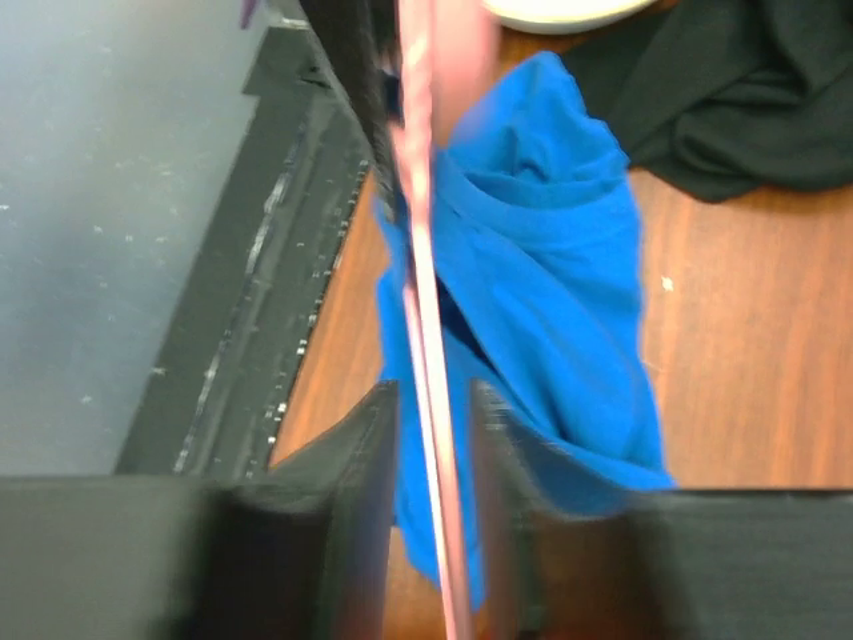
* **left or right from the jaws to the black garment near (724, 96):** Right
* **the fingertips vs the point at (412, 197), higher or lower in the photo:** Lower
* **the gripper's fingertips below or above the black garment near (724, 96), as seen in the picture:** Below
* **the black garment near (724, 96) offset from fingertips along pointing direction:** 24.0 centimeters
